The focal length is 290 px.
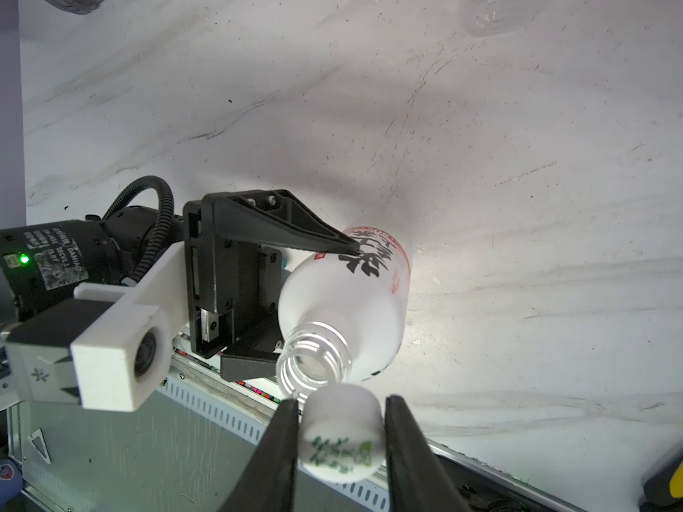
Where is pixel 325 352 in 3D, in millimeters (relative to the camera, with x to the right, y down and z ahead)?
(-7, 41, 131)

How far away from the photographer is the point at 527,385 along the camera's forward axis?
0.318 m

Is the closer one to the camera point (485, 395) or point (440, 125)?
point (440, 125)

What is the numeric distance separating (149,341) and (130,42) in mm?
451

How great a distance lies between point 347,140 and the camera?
0.324 meters

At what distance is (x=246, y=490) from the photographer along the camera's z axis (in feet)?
0.201

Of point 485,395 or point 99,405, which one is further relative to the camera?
point 485,395

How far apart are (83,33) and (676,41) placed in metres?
0.684

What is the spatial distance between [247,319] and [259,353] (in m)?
0.031

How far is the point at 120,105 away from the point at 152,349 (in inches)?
17.31

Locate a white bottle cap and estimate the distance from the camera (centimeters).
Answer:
(340, 432), 8.4 centimeters

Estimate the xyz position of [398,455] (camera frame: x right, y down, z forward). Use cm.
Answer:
(1.4, 4.8, 7.4)

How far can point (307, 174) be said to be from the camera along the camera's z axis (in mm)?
345

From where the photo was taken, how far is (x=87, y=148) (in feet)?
1.451

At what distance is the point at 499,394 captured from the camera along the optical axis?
32.8 cm

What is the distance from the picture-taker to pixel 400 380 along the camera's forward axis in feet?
1.179

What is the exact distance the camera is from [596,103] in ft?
0.836
